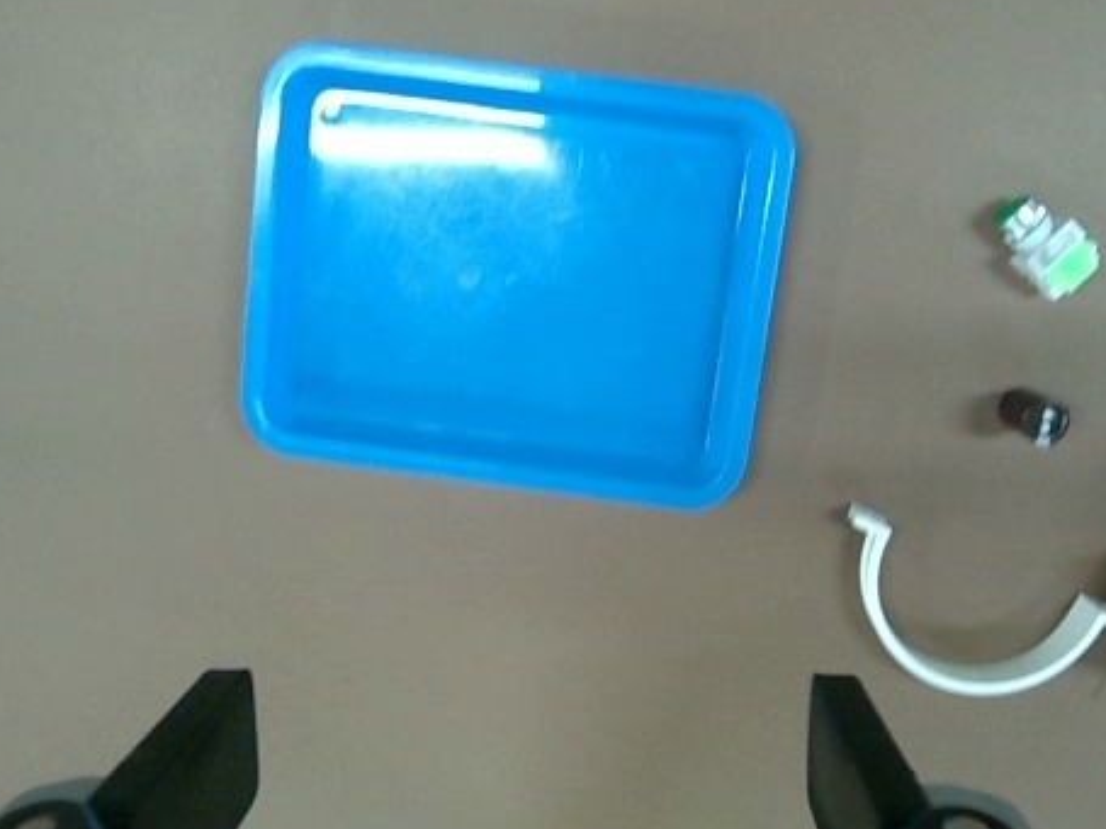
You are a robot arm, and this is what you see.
**width check, the blue tray at x=509, y=280 vs 80 cm: is it wider
True or false?**
False

**Along the viewing direction, how far away is the blue tray at x=509, y=280? Reply in plain English.**
From the viewpoint of this photo, the blue tray at x=509, y=280 is 62.2 cm away.

